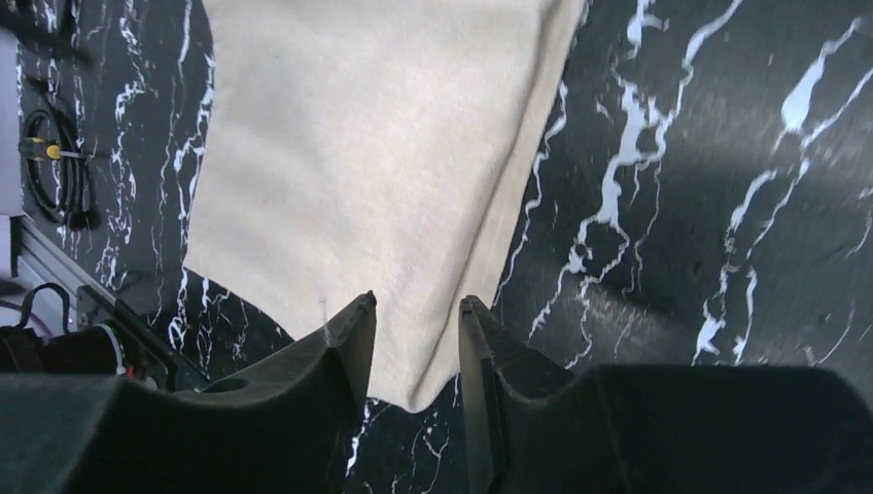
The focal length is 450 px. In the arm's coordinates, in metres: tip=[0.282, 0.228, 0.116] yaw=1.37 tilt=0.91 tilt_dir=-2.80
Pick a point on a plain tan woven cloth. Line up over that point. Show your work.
Plain tan woven cloth: pixel (386, 95)
Where the gripper would land: (527, 262)
Error right in the picture ≈ -0.084 m
Error up in the picture ≈ 0.093 m
Picture right, in the arm's axes = (cos(yaw), sin(yaw)) = (cos(1.37), sin(1.37)) = (0.199, 0.980)
Picture up, in the arm's axes = (-sin(yaw), cos(yaw)) = (-0.980, 0.199)
Move = error right * picture right + error up * picture up = -0.084 * (0.199, 0.980) + 0.093 * (-0.980, 0.199) = (-0.108, -0.064) m
New position = tip + move = (0.282, 0.228) + (-0.108, -0.064) = (0.174, 0.164) m
Distance to move = sqrt((-0.108)^2 + (-0.064)^2) = 0.126 m
Lined up before the move (within 0.02 m)? 0.126 >= 0.02, so no
